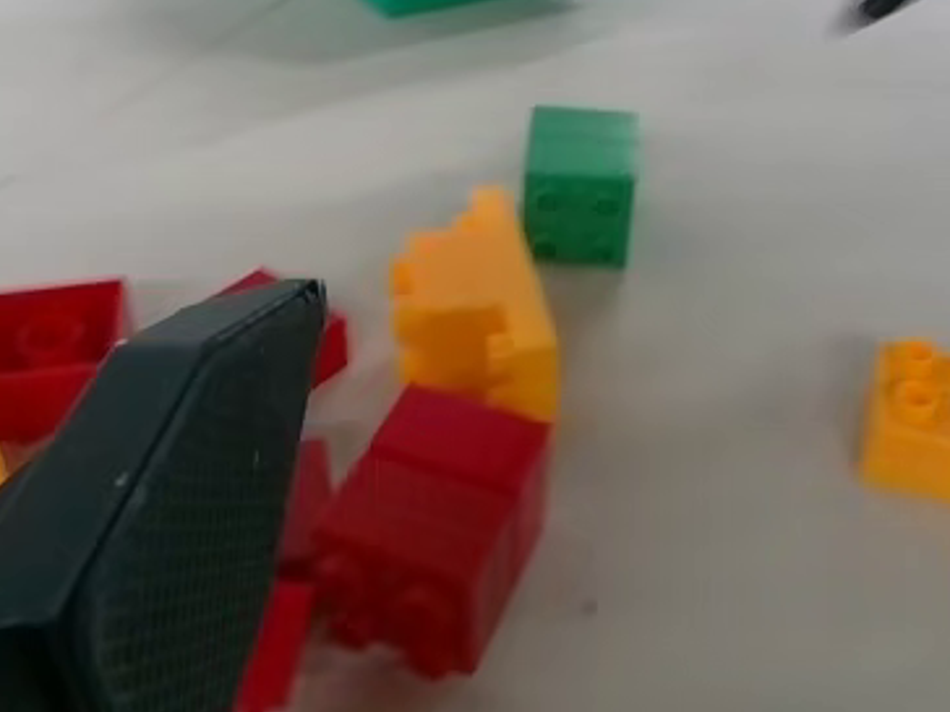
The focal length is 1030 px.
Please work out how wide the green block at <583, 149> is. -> 1.1 inches
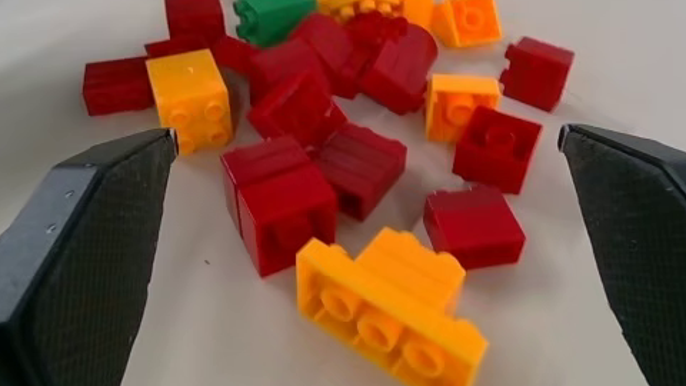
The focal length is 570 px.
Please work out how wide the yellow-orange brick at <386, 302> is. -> 1.6 inches
